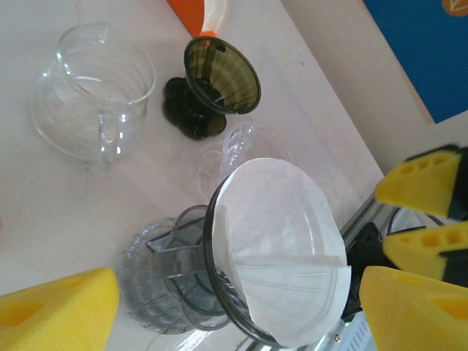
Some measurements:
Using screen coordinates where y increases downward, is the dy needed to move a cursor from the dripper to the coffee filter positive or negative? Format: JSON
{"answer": "negative"}
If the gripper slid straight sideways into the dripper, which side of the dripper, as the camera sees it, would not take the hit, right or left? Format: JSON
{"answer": "left"}
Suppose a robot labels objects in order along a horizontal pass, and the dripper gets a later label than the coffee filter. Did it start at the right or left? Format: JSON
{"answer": "right"}
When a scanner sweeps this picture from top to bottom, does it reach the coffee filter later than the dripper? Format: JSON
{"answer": "no"}
